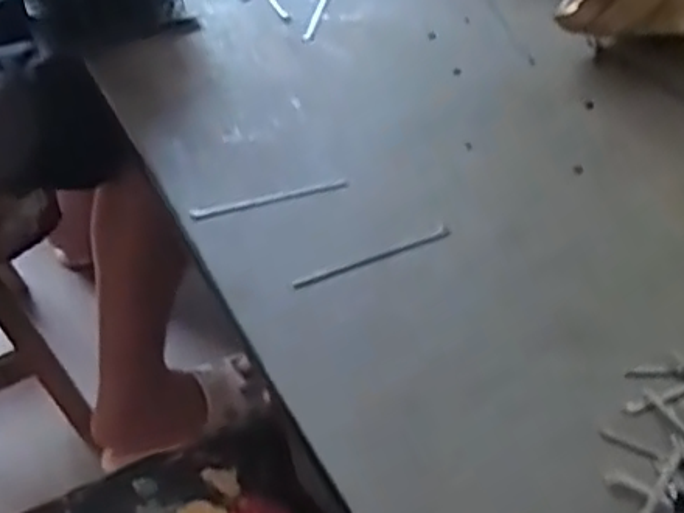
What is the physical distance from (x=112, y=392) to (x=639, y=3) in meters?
0.718

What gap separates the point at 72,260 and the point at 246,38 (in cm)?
60.5

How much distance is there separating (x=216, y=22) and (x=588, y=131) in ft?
1.107

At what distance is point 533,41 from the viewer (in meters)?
0.765

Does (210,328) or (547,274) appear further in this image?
(210,328)

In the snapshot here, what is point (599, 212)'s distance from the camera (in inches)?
23.61

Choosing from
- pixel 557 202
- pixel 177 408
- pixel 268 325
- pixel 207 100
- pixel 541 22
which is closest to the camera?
pixel 268 325

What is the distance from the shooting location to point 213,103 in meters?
0.684

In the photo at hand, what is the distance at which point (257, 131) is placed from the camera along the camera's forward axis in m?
0.654

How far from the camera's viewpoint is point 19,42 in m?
0.838

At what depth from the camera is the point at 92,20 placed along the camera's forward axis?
29.46 inches

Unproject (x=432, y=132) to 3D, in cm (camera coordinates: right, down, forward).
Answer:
(6.7, -9.1, 64.7)

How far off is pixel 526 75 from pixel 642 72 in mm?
93

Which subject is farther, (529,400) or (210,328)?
(210,328)

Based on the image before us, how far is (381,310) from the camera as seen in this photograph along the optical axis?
53.1cm

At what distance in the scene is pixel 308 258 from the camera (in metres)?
0.552

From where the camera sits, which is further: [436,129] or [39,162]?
[39,162]

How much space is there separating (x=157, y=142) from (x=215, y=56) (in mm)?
135

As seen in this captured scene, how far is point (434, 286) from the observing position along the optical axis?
1.803 ft

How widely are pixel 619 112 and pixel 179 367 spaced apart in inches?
23.56

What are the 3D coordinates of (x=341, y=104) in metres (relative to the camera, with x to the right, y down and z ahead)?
(-0.001, -0.117, 0.671)

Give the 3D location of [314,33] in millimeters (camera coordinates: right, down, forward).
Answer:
(-24, -198, 772)

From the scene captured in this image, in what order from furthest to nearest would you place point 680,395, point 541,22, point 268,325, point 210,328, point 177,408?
point 210,328 → point 177,408 → point 541,22 → point 268,325 → point 680,395
